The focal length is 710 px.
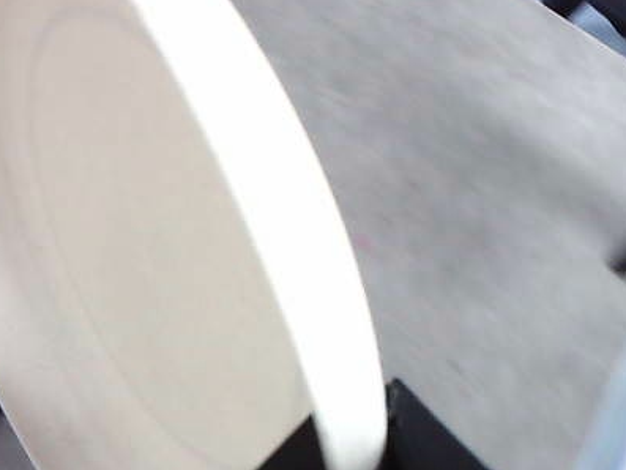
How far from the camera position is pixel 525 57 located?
32.06 inches

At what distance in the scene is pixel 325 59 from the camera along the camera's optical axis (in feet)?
2.418

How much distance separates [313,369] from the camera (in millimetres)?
88

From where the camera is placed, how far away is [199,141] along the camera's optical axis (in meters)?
0.131

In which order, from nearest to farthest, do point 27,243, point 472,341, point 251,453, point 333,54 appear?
point 251,453 < point 27,243 < point 472,341 < point 333,54

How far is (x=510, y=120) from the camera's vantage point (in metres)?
0.749

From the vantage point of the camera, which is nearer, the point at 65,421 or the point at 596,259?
the point at 65,421

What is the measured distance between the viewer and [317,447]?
0.333 ft

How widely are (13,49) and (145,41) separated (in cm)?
5.6

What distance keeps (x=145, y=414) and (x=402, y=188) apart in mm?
491

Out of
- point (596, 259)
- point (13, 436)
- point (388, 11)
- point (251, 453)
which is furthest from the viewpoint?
point (388, 11)

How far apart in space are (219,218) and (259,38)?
62.6 cm

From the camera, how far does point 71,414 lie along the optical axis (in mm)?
218

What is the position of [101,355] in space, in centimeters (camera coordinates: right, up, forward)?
(-6.0, -3.4, 20.9)

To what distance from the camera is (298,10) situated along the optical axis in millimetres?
768

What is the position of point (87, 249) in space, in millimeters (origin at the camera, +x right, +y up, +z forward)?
(-58, -4, 189)

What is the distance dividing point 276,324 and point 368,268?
1.558ft

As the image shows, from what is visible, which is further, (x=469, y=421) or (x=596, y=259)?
(x=596, y=259)

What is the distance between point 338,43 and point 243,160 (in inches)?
27.47

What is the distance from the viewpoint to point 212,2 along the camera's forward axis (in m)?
0.087

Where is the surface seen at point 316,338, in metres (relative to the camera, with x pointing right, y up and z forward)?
(0.000, -0.013, 0.087)
